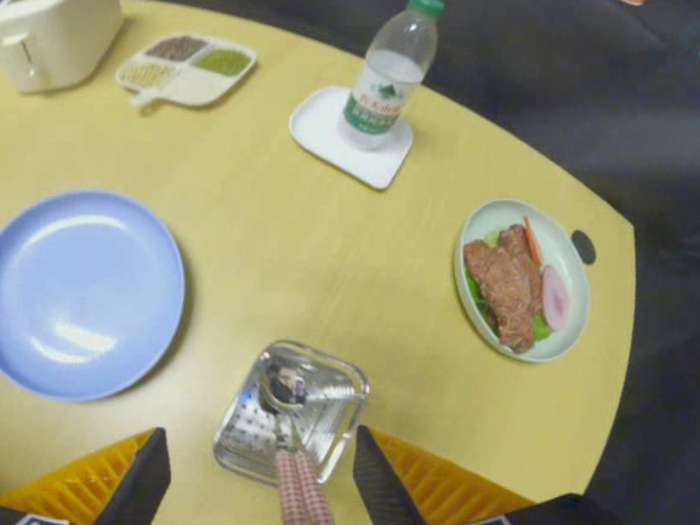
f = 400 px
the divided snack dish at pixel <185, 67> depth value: 42.4 cm
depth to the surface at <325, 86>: 48.7 cm
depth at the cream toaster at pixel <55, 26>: 27.4 cm
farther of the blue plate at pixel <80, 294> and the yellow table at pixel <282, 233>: the yellow table
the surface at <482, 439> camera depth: 35.4 cm
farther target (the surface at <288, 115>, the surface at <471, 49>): the surface at <471, 49>
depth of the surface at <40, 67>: 32.1 cm
